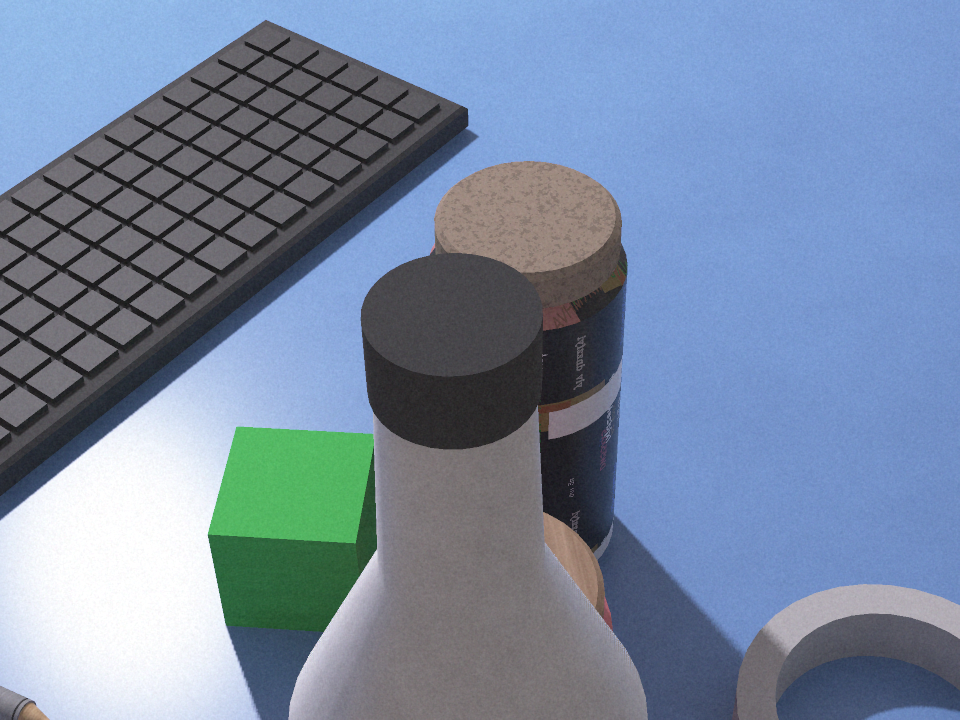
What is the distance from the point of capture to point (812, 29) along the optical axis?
875mm

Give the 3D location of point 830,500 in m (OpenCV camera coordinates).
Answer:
(0.133, 0.053, 0.647)

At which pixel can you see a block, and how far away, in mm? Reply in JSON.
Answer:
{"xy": [292, 525], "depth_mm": 576}

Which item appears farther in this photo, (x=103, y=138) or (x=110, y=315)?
(x=103, y=138)

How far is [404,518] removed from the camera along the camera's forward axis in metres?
0.30

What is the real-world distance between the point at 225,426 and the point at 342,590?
0.389 ft

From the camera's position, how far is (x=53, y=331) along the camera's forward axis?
69.7cm

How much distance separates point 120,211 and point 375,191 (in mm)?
114

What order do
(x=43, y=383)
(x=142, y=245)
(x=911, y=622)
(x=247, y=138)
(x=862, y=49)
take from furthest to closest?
(x=862, y=49), (x=247, y=138), (x=142, y=245), (x=43, y=383), (x=911, y=622)

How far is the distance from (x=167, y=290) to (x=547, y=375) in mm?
235

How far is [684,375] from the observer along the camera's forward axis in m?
0.70

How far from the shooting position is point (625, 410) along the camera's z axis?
2.239 feet

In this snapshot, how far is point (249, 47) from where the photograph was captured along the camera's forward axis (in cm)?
84.7

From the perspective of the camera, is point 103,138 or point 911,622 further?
point 103,138

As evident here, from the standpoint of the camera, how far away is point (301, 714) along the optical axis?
35.2cm

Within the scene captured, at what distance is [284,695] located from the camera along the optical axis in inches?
23.13

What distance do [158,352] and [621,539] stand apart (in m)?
0.21

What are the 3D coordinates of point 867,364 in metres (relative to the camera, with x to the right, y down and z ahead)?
(0.159, 0.002, 0.699)
